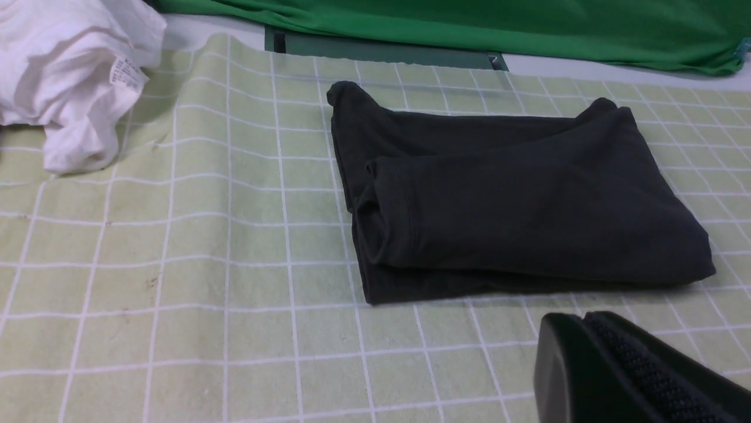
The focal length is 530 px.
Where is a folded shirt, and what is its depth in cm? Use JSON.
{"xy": [516, 200], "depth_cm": 43.4}
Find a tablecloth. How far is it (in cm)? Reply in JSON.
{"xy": [175, 265], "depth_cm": 38.6}
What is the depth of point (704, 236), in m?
0.480
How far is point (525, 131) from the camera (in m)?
0.586
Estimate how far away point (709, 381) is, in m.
0.087
